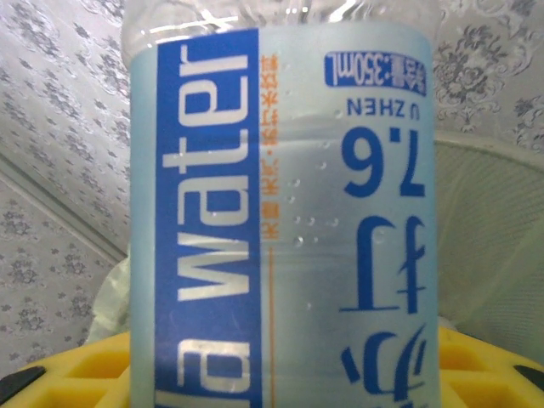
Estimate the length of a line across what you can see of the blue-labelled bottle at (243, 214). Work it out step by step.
Real span ≈ 5.2 cm
Edge pixels: (131, 215), (434, 214)
Span in the image = sqrt((434 - 131)^2 + (215 - 214)^2) = 303 px
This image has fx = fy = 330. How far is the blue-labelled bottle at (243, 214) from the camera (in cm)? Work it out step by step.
Depth = focal length * real span / span in the image = 330 * 5.2 / 303 = 5.7 cm
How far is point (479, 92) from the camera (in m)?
0.212
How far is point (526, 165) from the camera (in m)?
0.153
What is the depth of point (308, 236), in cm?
5.2
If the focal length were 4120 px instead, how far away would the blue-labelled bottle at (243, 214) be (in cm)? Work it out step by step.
Depth = focal length * real span / span in the image = 4120 * 5.2 / 303 = 70.7 cm
